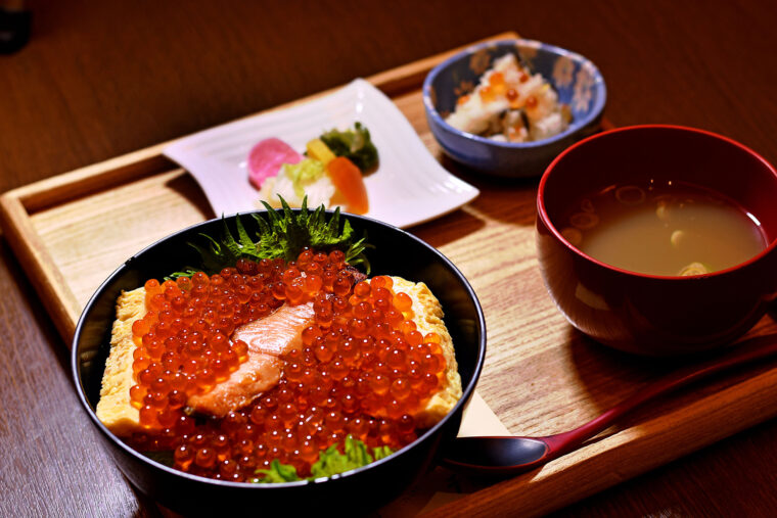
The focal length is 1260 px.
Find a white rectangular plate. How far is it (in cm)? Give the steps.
Position in the image: (305, 122)
Edges: (173, 143), (476, 189)
Size in the image = √((476 − 173)² + (189 − 143)²) = 306 px
Actual size ≈ 14.2 cm
Distance from the camera = focal length × actual size ÷ size in the image = 1260 × 14.2 ÷ 306 = 58.5 cm
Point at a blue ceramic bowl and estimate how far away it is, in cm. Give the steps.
Position in the image: (511, 154)
Edges: (427, 118), (605, 93)
Size in the image = √((605 − 427)² + (118 − 93)²) = 180 px
Actual size ≈ 8.5 cm
Distance from the camera = focal length × actual size ÷ size in the image = 1260 × 8.5 ÷ 180 = 59.5 cm
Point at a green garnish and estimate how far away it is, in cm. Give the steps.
Position in the image: (280, 238)
Edges: (170, 275), (364, 236)
Size in the image = √((364 − 170)² + (275 − 236)²) = 198 px
Actual size ≈ 7.3 cm
Distance from the camera = focal length × actual size ÷ size in the image = 1260 × 7.3 ÷ 198 = 46.5 cm
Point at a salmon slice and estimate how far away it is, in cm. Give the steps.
Position in the image: (258, 361)
Edges: (210, 414), (308, 302)
Size in the image = √((308 − 210)² + (414 − 302)²) = 149 px
Actual size ≈ 4.9 cm
Distance from the camera = focal length × actual size ÷ size in the image = 1260 × 4.9 ÷ 149 = 41.4 cm
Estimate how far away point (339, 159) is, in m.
0.562
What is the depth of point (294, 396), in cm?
40.3
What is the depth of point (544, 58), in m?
0.617
